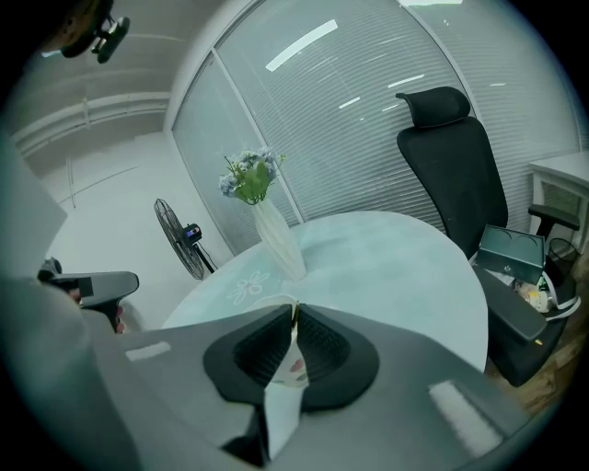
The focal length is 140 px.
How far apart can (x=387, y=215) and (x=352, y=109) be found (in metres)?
0.51

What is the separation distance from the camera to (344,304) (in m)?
0.22

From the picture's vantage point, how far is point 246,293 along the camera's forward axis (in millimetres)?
383

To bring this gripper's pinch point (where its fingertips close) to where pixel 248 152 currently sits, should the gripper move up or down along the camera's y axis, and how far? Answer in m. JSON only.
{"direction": "up", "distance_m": 0.226}

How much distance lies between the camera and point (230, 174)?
23.4 cm

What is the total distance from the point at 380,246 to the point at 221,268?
2.628 feet

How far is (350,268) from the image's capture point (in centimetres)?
29.9

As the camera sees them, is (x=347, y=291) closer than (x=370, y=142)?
Yes

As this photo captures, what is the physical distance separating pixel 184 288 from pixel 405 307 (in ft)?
5.86

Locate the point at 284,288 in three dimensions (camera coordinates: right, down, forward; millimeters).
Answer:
(-26, 135, 334)

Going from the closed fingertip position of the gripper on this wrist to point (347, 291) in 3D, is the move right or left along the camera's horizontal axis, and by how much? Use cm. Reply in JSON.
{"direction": "right", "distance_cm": 10.6}

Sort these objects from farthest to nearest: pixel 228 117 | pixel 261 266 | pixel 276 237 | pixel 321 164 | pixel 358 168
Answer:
pixel 228 117, pixel 321 164, pixel 358 168, pixel 261 266, pixel 276 237

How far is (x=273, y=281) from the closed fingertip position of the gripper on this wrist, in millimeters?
294

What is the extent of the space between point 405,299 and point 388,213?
36.9 centimetres

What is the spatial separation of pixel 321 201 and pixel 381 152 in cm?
40.1

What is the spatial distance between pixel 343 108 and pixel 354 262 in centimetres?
68.7

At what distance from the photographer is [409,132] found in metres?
0.32

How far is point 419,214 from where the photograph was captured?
55.5 centimetres

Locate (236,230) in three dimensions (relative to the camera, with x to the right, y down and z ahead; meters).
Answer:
(-0.581, -0.037, 1.331)

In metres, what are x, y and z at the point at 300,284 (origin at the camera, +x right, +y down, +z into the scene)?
(0.013, 0.121, 0.322)

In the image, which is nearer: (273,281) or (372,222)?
(273,281)

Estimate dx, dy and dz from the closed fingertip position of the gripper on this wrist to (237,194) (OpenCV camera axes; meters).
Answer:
(-0.103, -0.129, 0.145)

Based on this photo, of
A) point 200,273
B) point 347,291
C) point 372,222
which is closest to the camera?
point 347,291

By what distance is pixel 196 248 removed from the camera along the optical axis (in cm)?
107.7

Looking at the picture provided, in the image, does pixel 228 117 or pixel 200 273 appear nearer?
pixel 228 117

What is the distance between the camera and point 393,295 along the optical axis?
188 millimetres

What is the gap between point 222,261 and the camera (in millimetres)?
1518
